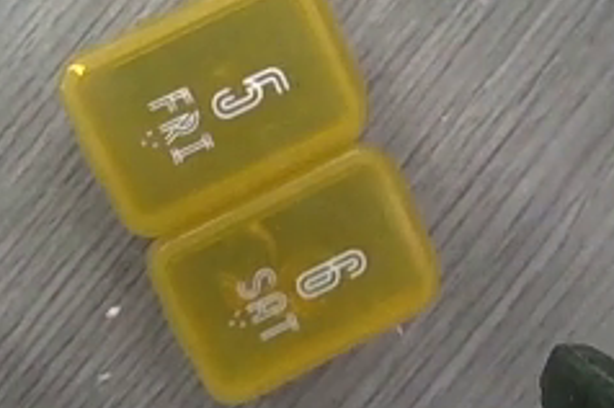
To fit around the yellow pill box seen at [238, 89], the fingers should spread 3 centimetres.
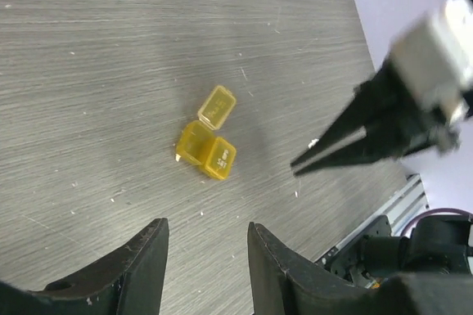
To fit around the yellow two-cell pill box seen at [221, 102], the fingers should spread 3 centimetres.
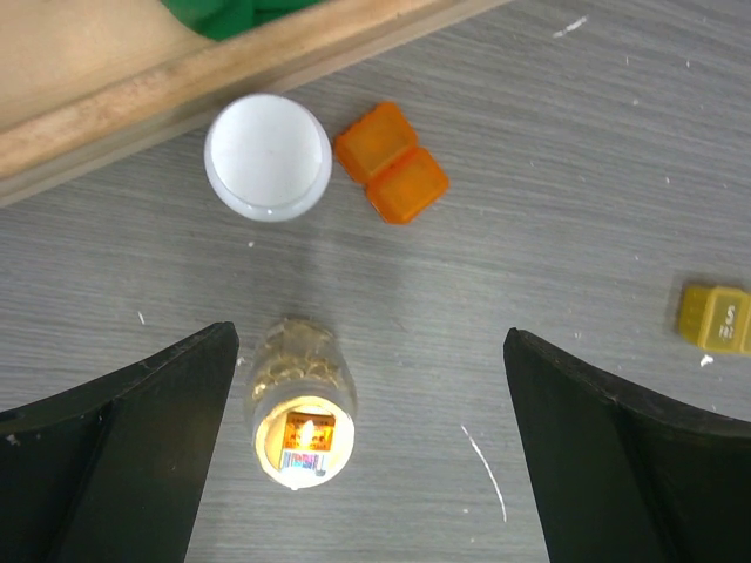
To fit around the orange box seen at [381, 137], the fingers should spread 3 centimetres.
